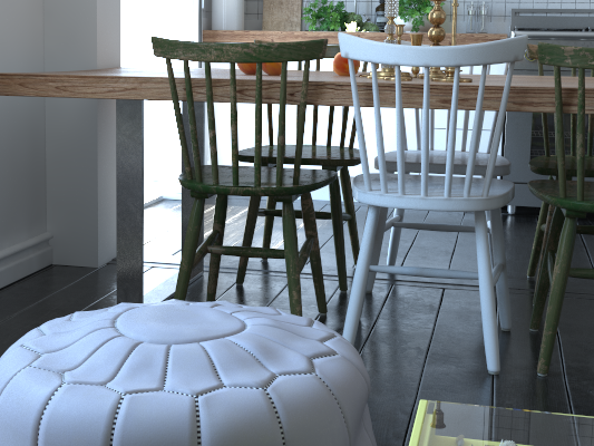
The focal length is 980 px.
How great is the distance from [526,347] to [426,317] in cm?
37

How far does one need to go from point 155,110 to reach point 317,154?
10393 millimetres

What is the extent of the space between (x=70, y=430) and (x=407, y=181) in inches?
63.4

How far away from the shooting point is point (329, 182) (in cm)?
274

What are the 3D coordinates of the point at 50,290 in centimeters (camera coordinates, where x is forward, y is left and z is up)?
(320, 81, -22)

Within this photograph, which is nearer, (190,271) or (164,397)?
(164,397)

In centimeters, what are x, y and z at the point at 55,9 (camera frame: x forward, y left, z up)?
(340, 85, 75)

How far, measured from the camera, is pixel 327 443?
4.39ft

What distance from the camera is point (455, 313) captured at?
9.99 ft

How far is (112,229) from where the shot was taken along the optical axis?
3632 mm

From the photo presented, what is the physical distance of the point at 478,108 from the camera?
2.37 meters

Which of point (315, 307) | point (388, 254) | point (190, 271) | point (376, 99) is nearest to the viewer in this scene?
point (376, 99)

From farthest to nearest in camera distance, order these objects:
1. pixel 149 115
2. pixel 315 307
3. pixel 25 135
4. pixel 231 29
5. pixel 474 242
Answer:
pixel 149 115
pixel 231 29
pixel 474 242
pixel 25 135
pixel 315 307

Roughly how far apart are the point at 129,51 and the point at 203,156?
11.1 meters

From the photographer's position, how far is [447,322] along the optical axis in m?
2.95

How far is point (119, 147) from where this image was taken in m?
2.81

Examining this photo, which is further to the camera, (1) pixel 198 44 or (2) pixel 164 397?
(1) pixel 198 44

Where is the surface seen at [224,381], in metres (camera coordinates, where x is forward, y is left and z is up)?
(1.34, 0.10, -0.21)

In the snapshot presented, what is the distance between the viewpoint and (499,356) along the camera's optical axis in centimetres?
264

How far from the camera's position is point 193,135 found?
2.56m

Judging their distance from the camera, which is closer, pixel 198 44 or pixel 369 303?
pixel 198 44

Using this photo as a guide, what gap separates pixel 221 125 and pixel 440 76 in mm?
2314

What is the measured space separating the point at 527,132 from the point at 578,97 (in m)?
2.39
